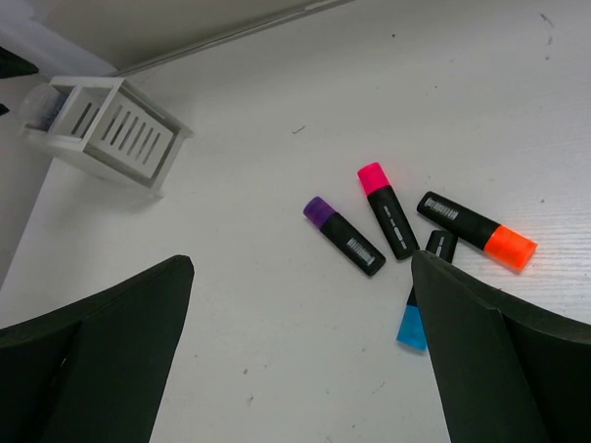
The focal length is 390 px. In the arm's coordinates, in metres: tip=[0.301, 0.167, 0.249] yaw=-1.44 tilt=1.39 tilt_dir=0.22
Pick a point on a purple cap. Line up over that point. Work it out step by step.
Purple cap: pixel (318, 210)
Spot straight below the gripper: (428, 345)
Error right in the image ≈ -0.089 m
Error up in the image ≈ 0.141 m
Image right, in the arm's axes = (cos(yaw), sin(yaw)) = (cos(-1.44), sin(-1.44)) = (0.130, -0.991)
Image up, in the arm's axes = (-sin(yaw), cos(yaw)) = (0.991, 0.130)
Move = error right × image right + error up × image up = -0.089 × (0.130, -0.991) + 0.141 × (0.991, 0.130) = (0.128, 0.107) m
Goal = tip + move = (0.301, 0.167) + (0.128, 0.107) = (0.429, 0.274) m
Distance to move = √(0.128² + 0.107²) = 0.167 m
Lined up already (within 0.02 m)? 0.167 ≥ 0.02, so no
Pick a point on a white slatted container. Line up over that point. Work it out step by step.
White slatted container: pixel (108, 130)
Spot straight below the gripper: (428, 345)
Error right in the image ≈ -0.326 m
Error up in the image ≈ 0.262 m
Image right, in the arm's axes = (cos(yaw), sin(yaw)) = (cos(-1.44), sin(-1.44)) = (0.130, -0.991)
Image up, in the arm's axes = (-sin(yaw), cos(yaw)) = (0.991, 0.130)
Move = error right × image right + error up × image up = -0.326 × (0.130, -0.991) + 0.262 × (0.991, 0.130) = (0.217, 0.357) m
Goal = tip + move = (0.301, 0.167) + (0.217, 0.357) = (0.518, 0.524) m
Distance to move = √(0.217² + 0.357²) = 0.418 m
Lined up already (within 0.02 m)? 0.418 ≥ 0.02, so no
